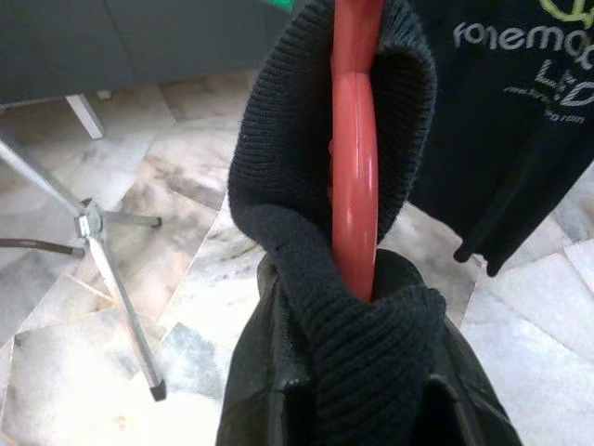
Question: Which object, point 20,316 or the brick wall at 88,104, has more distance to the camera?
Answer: No brick wall in this image.

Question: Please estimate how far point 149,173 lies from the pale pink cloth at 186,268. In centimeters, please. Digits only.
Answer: Pale pink cloth not found.

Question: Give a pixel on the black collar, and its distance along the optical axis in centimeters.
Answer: 279,185, 9.4 centimetres

